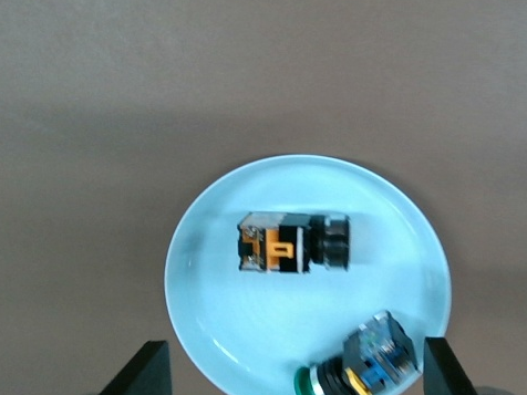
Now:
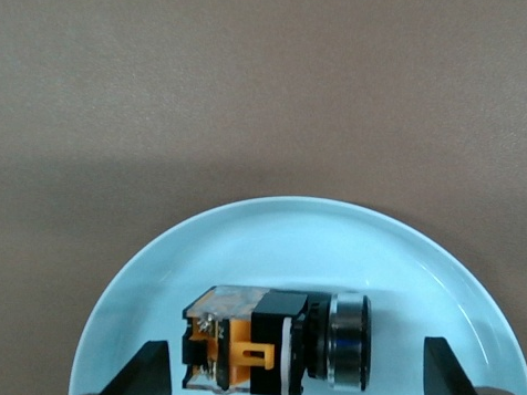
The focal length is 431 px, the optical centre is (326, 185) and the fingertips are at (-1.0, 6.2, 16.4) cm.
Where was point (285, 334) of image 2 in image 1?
[299, 237]
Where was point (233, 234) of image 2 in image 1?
[261, 179]
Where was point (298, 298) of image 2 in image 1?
[305, 217]
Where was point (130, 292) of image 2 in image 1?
[198, 216]
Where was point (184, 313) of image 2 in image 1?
[238, 226]
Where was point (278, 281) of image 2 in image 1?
[291, 208]
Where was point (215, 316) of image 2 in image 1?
[257, 228]
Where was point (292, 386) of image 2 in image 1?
[304, 267]
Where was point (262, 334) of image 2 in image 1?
[285, 237]
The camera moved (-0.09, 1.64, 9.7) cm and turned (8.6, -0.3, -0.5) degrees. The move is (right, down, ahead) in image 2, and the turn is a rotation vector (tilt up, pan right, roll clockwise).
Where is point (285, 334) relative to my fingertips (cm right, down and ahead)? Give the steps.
Match in image 1: (299, 237)
Lens distortion: small
With the camera's turn undone = (299, 237) rotated by (-8.6, 0.3, 0.5) degrees = (300, 304)
Disparity in y = 304 − 334 = -30 px
Pixels from centre = 304 − 185 = 119 px
Depth = (focal length × move down − pixels from centre × move ahead) / disparity = (431 × 1.64 − 119 × 9.7) / (-30) = (706.84 − 1154.3) / (-30) = -447.46 / (-30) = 14.9 cm
Right of the camera = (x − centre x) × depth / focal length = (285 − 326) × 14.9 / 431 = -1.4 cm
Down from the camera = (y − centre y) × depth / focal length = (334 − 185) × 14.9 / 431 = 5.2 cm
From the fingertips = (right, down, depth) − fingertips = (-1.4, 5.2, 14.9) − (-1.0, 6.2, 16.4) = (-0.4, -1.0, -1.5) cm
Between the fingers? maybe
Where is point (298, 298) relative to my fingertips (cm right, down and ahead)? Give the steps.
Match in image 1: (305, 217)
Lens distortion: small
With the camera's turn undone = (305, 217) rotated by (-8.6, 0.3, 0.5) degrees = (306, 283)
Disparity in y = 283 − 298 = -15 px
Pixels from centre = 283 − 185 = 98 px
Depth = (focal length × move down − pixels from centre × move ahead) / disparity = (431 × 1.64 − 98 × 9.7) / (-15) = (706.84 − 950.6) / (-15) = -243.76 / (-15) = 16.3 cm
Right of the camera = (x − centre x) × depth / focal length = (298 − 326) × 16.3 / 431 = -1.1 cm
Down from the camera = (y − centre y) × depth / focal length = (298 − 185) × 16.3 / 431 = 4.3 cm
From the fingertips = (right, down, depth) − fingertips = (-1.1, 4.3, 16.3) − (-1.0, 6.2, 16.4) = (-0.1, -1.9, -0.1) cm
Between the fingers? no
